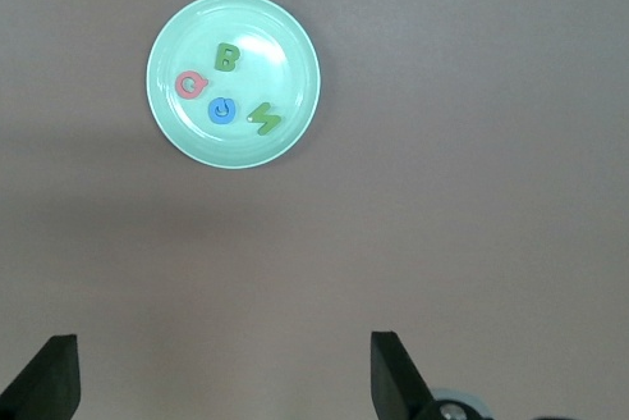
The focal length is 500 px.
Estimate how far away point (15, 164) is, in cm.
61.2
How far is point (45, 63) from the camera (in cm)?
58.8
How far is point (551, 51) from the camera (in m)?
0.568
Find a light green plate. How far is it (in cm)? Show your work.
Position in the image: (233, 72)
Edges: (147, 81), (318, 81)
Apparent size = 318 - 147 = 171 px
Real size ≈ 19.7 cm
Depth = focal length × real size / apparent size = 500 × 19.7 / 171 = 57.6 cm
